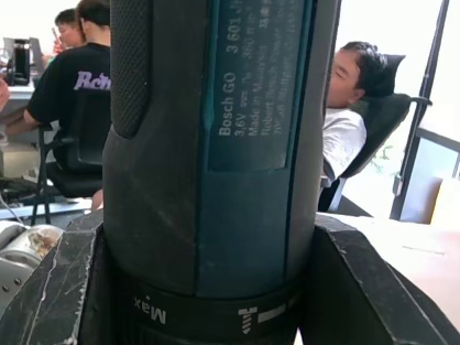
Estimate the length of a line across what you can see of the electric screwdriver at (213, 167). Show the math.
Actual size ≈ 3.6 cm
Edges: (103, 164), (320, 171)
Size in pixels = sqrt((320 - 103)^2 + (171 - 164)^2) = 217 px
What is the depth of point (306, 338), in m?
0.08
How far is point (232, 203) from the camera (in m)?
0.06
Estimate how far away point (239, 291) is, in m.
0.07
